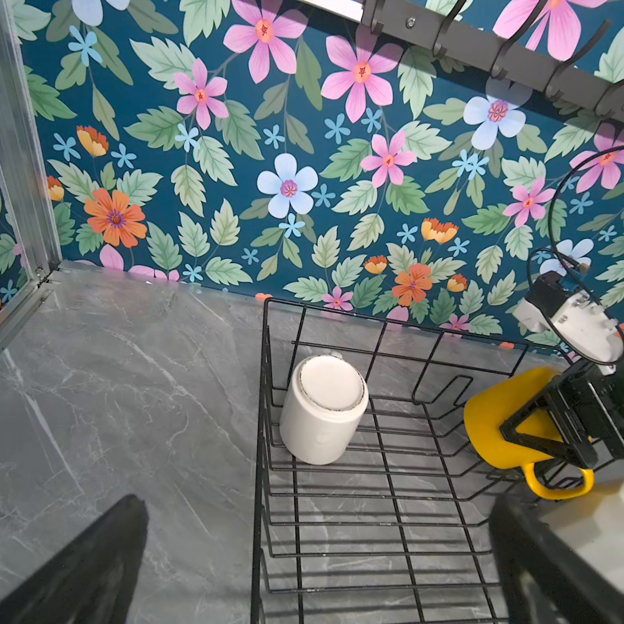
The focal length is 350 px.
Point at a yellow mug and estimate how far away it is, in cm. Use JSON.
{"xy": [501, 401], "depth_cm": 36.2}
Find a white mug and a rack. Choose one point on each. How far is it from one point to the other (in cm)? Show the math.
White mug: at (327, 391), depth ≈ 35.2 cm
Rack: at (372, 547), depth ≈ 35.5 cm
Difference across the image ≈ 15.7 cm
Depth difference = 35.5 - 35.2 = 0.3 cm
Straight-line distance = √(difference across the image² + depth difference²) = √(15.7² + 0.3²) = 15.7 cm
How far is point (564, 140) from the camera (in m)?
0.496
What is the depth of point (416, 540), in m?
0.372
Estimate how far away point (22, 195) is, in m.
0.475
